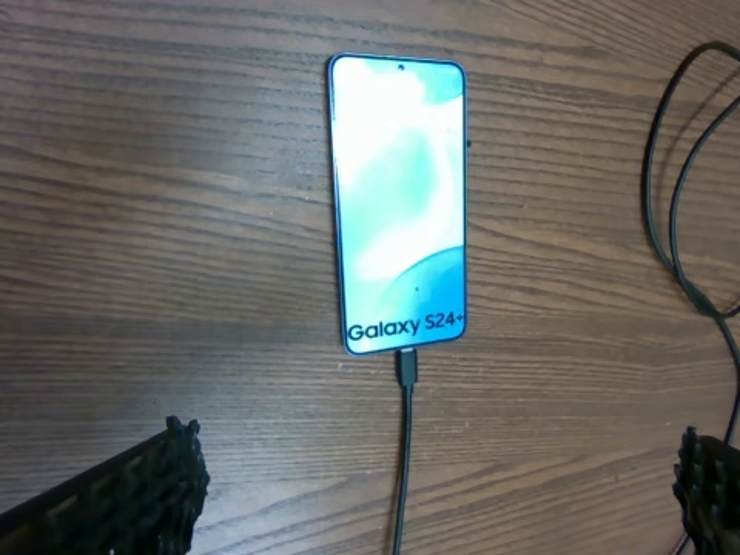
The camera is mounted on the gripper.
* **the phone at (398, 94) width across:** 73 mm
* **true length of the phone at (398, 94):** 156 mm
